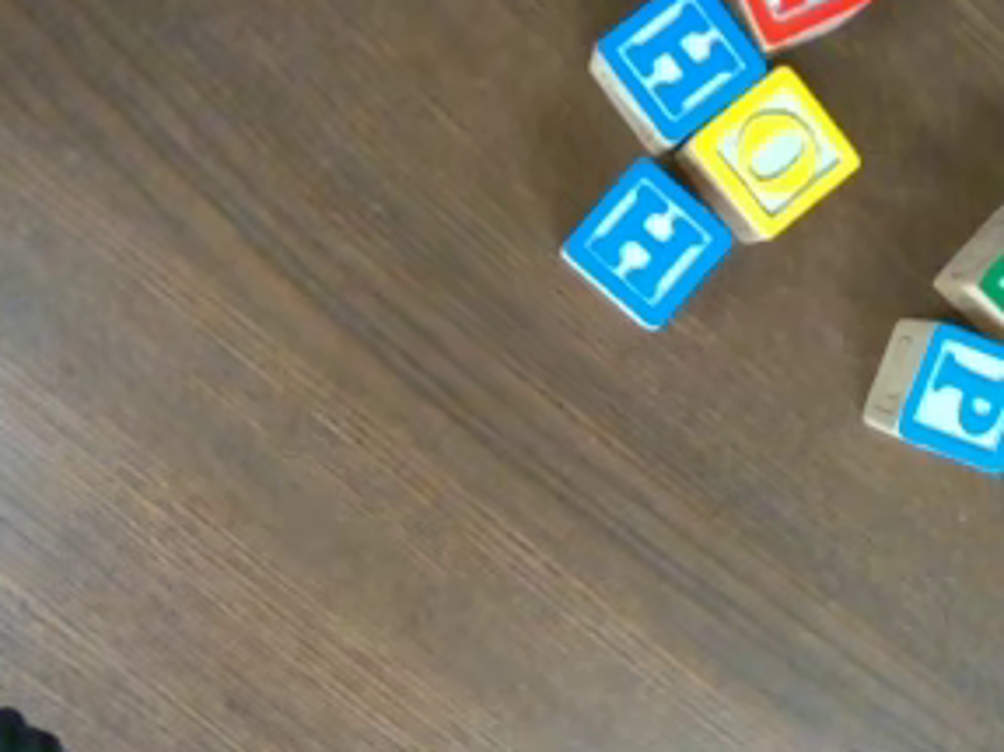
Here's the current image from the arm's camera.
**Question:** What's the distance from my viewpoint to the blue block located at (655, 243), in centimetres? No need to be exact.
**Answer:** About 27 cm.

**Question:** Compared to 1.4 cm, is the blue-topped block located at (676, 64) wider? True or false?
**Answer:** True.

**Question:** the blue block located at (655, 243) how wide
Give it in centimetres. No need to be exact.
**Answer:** About 3 cm.

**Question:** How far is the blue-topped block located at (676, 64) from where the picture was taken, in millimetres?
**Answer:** About 269 mm.

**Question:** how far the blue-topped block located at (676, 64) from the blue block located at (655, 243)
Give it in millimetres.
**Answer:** About 42 mm.

